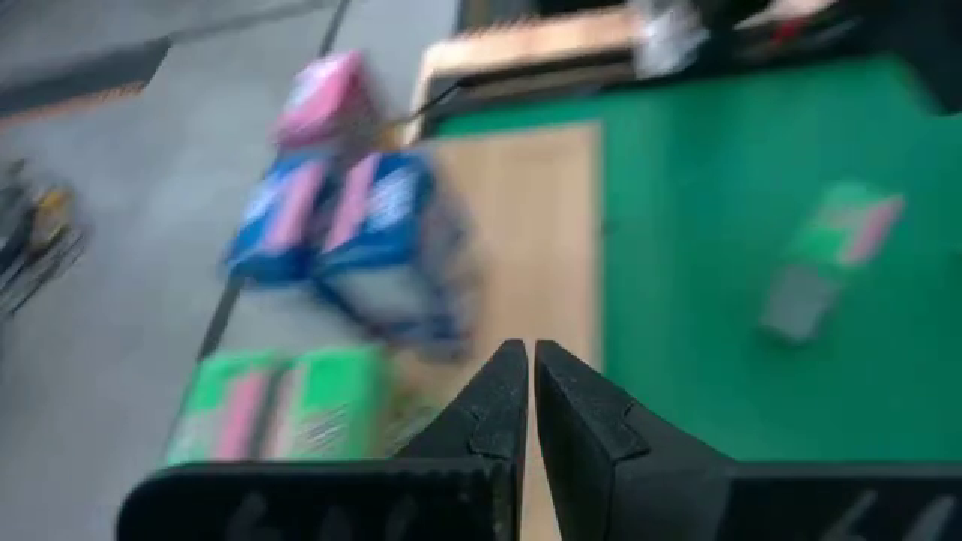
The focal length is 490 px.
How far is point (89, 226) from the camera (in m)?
2.195
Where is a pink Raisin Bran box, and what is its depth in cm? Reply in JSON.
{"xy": [332, 117], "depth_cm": 29.1}
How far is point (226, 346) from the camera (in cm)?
164.2
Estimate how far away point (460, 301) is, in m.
0.289
